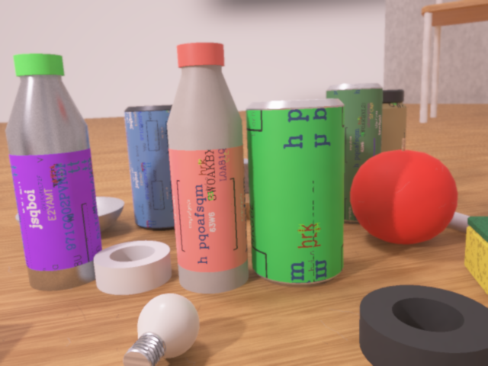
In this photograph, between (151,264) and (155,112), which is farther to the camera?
(155,112)

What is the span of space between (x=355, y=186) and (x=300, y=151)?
0.357ft

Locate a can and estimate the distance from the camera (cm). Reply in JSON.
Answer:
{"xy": [296, 190], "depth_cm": 25.5}

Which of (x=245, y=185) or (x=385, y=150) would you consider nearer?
(x=385, y=150)

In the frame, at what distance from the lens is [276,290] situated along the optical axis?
26.9cm

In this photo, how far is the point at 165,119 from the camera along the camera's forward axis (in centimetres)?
38.1

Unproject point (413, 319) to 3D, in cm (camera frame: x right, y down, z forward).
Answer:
(8.9, 7.2, 21.6)

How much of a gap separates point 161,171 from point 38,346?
0.656ft

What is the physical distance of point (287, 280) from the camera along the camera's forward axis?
26.8cm

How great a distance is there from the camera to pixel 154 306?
19.6cm

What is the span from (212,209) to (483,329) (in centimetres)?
15.5

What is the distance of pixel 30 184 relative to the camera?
26.8cm

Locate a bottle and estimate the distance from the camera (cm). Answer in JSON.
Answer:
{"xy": [207, 174], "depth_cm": 25.3}

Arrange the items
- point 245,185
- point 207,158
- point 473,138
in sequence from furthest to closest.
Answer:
point 473,138 > point 245,185 > point 207,158

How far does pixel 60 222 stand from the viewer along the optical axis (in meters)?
0.275

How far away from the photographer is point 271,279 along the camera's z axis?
0.900 ft

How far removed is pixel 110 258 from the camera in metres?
0.295

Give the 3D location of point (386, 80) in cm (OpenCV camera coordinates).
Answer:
(179.5, -128.8, 513.1)

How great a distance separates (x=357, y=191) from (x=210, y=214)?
139 mm
